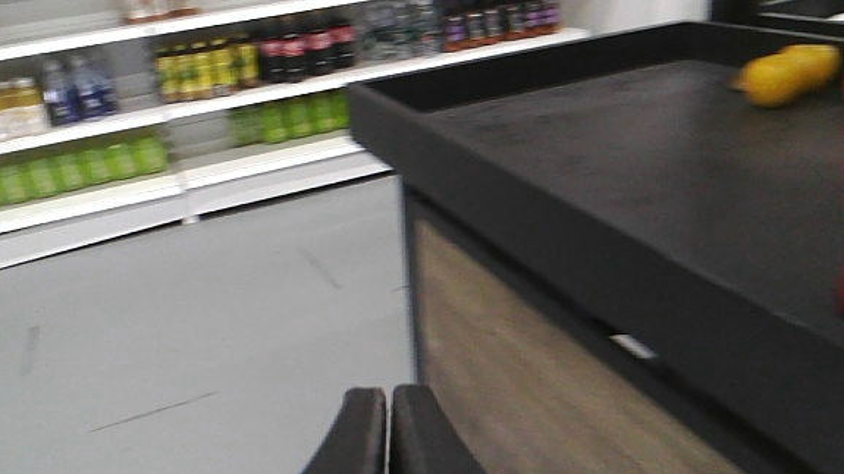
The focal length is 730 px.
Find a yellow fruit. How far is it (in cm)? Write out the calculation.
Pixel: (772, 79)
Opposite edges: (761, 57), (784, 103)
Apparent span = √((784 − 761)² + (103 − 57)²) = 51 px
Actual span ≈ 7.7 cm
Depth = focal length × actual span / apparent span = 730 × 7.7 / 51 = 110.2 cm
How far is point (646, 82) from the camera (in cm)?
130.8
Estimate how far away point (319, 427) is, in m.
1.62
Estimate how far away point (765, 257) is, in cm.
69.6
